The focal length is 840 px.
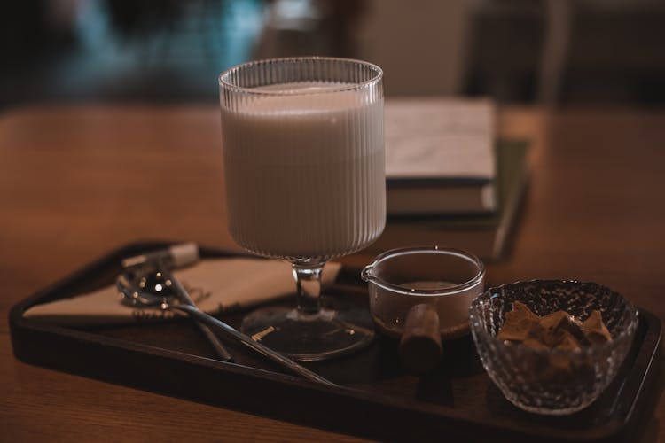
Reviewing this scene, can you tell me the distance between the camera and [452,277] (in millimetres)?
550

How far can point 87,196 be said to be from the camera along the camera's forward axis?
863 mm

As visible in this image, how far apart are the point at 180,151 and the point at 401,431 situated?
2.02 feet

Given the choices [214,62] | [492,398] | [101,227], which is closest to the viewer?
[492,398]

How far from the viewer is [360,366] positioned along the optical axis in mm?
503

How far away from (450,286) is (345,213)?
85 millimetres

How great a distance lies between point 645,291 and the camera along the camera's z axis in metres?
0.61

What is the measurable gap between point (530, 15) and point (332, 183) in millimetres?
1925

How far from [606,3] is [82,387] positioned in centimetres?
204

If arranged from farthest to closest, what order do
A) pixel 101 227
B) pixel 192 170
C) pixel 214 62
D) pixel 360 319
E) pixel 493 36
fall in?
pixel 214 62 > pixel 493 36 > pixel 192 170 > pixel 101 227 > pixel 360 319

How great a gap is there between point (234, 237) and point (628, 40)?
1.99m

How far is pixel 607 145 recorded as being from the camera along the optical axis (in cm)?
95

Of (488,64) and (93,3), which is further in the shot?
(93,3)

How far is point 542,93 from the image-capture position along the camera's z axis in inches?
91.0

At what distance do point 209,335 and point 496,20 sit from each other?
1916mm

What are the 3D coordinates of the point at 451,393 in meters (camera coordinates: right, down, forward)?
(0.07, 0.10, 0.47)

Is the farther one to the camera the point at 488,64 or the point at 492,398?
the point at 488,64

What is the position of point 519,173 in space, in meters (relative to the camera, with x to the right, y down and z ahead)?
(0.17, -0.05, 0.79)

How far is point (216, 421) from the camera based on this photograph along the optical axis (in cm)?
47

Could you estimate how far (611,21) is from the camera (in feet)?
7.34

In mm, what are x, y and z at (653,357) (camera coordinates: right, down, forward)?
(187, 79, 490)

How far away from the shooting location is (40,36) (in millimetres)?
3490
